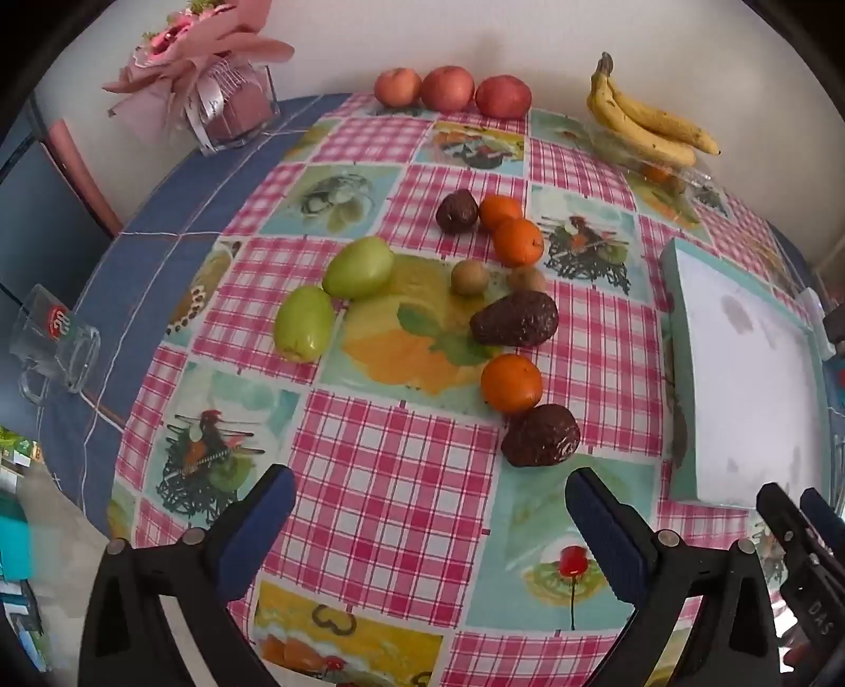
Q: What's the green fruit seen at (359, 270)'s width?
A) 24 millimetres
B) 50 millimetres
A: B
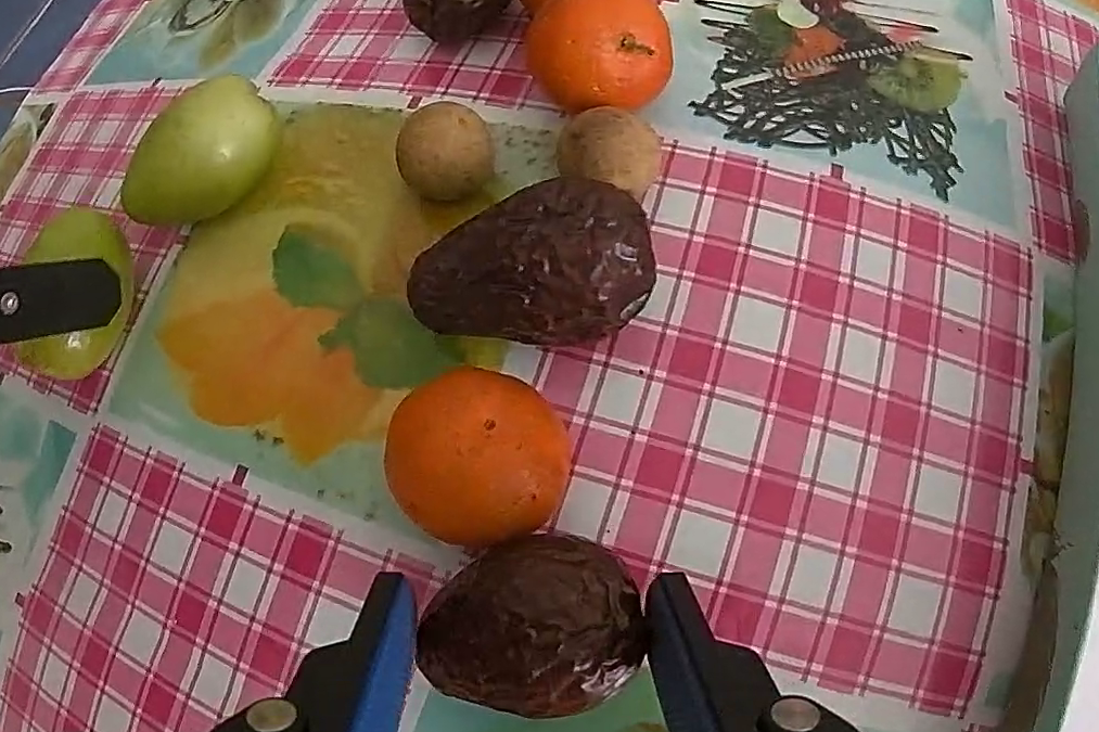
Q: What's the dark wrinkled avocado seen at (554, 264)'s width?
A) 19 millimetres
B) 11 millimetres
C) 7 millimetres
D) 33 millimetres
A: D
